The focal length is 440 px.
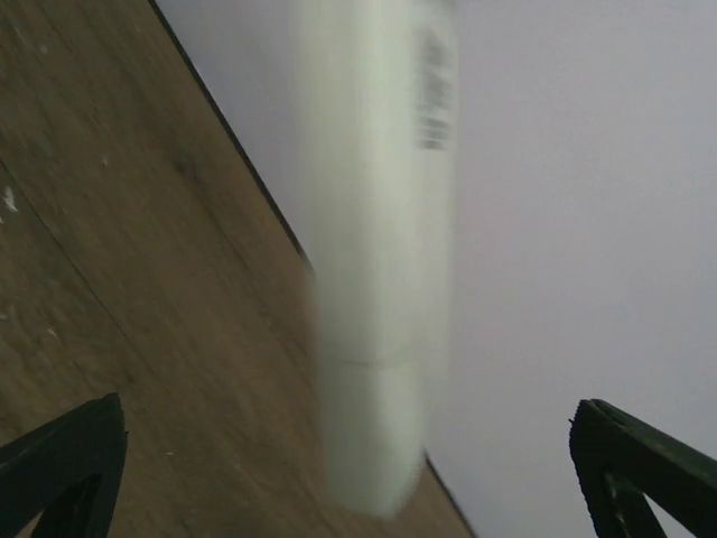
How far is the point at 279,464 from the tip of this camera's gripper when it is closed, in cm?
26.1

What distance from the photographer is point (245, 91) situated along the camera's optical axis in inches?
18.87

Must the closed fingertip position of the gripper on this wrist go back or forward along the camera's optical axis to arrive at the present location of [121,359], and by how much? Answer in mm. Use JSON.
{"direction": "forward", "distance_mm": 165}

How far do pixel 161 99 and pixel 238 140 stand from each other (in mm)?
112

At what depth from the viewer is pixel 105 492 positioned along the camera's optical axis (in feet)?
0.27

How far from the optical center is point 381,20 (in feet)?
0.21

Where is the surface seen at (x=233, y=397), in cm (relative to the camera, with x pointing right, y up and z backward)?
(-8.9, -9.3, -31.6)

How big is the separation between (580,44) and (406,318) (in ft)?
1.28

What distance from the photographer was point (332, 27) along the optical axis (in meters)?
0.07

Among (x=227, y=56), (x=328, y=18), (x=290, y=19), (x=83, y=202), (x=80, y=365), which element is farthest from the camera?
(x=227, y=56)

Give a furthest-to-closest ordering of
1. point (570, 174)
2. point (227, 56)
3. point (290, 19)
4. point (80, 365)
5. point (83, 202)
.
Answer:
point (227, 56) > point (290, 19) > point (570, 174) > point (83, 202) > point (80, 365)

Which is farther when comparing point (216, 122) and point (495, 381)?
point (495, 381)

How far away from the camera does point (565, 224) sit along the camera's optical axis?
16.23 inches

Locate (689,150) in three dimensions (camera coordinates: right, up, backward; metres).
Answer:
(0.279, 0.099, -0.362)

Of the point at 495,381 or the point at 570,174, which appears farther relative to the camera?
the point at 495,381

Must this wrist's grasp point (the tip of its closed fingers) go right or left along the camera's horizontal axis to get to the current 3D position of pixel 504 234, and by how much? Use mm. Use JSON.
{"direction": "right", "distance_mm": 146}

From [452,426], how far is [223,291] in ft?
1.07

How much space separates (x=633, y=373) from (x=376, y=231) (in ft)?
1.54

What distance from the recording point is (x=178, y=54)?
443mm

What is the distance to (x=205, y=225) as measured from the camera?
1.208 ft

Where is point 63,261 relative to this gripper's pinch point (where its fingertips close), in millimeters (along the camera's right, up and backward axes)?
(-175, 39, -161)

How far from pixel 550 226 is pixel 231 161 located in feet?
1.05

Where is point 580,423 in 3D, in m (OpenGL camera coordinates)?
(0.044, -0.030, -0.084)

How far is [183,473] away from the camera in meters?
0.26

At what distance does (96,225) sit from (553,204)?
1.245 ft

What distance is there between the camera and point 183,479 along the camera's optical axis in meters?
0.26

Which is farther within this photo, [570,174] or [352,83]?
[570,174]
